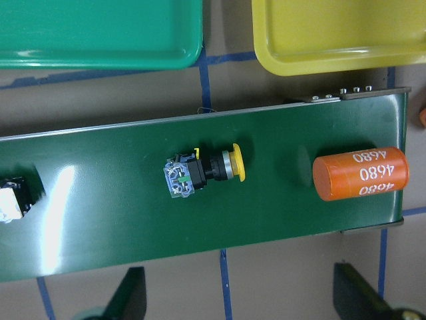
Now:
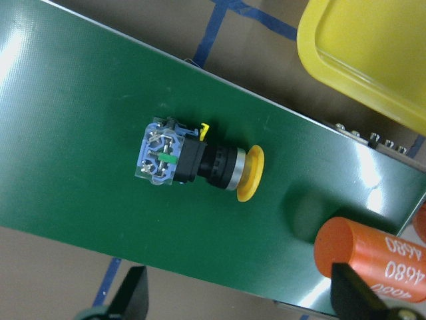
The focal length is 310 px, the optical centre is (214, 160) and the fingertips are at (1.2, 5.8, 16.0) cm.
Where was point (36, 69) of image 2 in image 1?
[92, 168]
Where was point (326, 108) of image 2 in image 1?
[307, 86]
